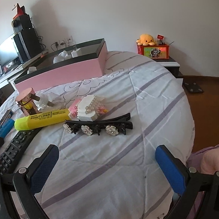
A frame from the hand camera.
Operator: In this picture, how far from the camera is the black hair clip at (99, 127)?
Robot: 13.6cm
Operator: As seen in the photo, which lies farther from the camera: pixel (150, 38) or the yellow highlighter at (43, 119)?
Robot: Pixel (150, 38)
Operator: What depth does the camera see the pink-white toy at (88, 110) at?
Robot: 14.5cm
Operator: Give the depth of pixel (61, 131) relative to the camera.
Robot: 15.3cm
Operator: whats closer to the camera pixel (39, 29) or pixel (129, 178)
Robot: Pixel (129, 178)
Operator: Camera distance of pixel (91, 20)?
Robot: 98.8cm
